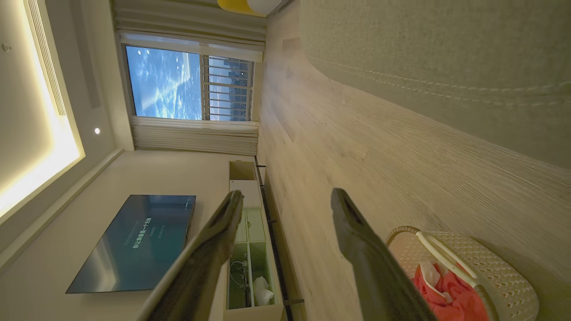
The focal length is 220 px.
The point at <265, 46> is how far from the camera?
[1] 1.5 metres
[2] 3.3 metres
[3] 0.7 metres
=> [2]
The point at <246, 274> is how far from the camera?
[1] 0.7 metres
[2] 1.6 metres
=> [2]
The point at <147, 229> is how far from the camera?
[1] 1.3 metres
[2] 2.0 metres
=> [2]
